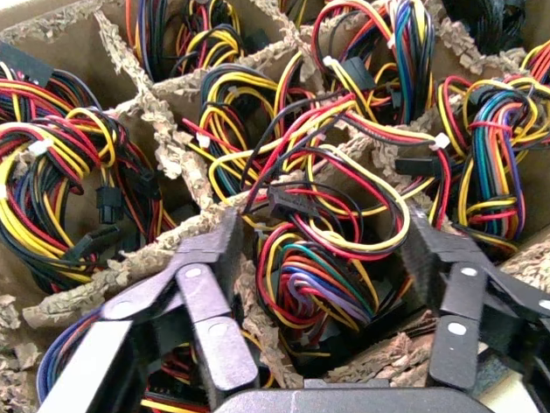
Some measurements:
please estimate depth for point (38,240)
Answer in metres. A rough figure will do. 0.15 meters
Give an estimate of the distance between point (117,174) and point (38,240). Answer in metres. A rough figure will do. 0.06 meters
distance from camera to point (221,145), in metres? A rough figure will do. 0.19 meters
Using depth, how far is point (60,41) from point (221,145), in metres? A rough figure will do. 0.12 meters
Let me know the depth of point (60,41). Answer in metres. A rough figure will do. 0.22 meters
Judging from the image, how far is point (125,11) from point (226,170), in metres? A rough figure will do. 0.12 meters
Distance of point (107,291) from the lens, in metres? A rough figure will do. 0.16 meters
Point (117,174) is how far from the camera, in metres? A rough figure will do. 0.20 meters
